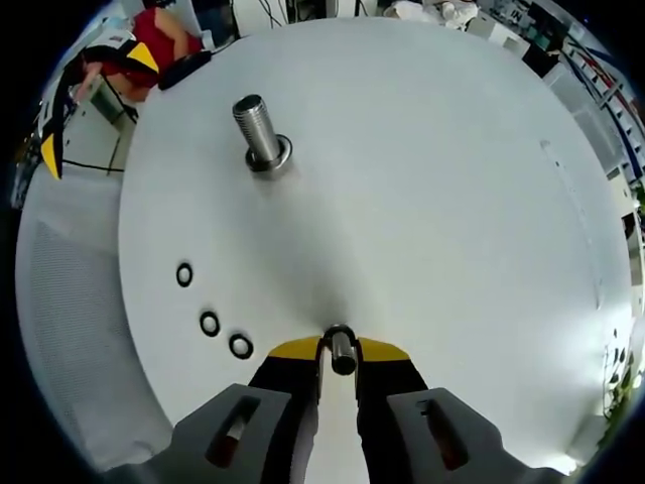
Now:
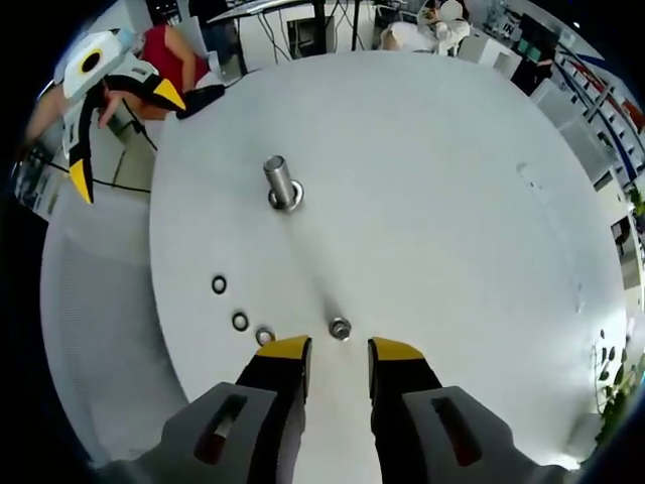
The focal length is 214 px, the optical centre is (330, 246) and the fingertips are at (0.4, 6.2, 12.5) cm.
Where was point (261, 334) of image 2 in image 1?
[236, 341]
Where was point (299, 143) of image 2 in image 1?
[291, 107]
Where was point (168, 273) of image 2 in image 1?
[135, 261]
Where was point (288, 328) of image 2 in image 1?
[270, 334]
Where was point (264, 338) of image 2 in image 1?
[239, 345]
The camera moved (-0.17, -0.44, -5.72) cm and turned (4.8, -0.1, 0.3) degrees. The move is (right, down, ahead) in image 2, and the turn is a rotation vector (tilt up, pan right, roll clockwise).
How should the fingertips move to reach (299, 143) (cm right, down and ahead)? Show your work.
Same point in image 1: (291, 107)
Lens distortion: too large to triangulate
Depth ≈ 25.2 cm
Right of the camera ≈ -3.9 cm
Down from the camera ≈ -13.3 cm
From the fingertips = (right, down, depth) − fingertips = (-3.9, -13.3, 25.2) − (0.4, 6.2, 12.5) = (-4.3, -19.5, 12.7) cm
Between the fingers? no
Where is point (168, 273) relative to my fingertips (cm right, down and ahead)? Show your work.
Same point in image 1: (135, 261)
Lens distortion: too large to triangulate
Depth ≈ 20.1 cm
Right of the camera ≈ -19.3 cm
Down from the camera ≈ 3.2 cm
From the fingertips = (right, down, depth) − fingertips = (-19.3, 3.2, 20.1) − (0.4, 6.2, 12.5) = (-19.7, -3.0, 7.6) cm
Between the fingers? no
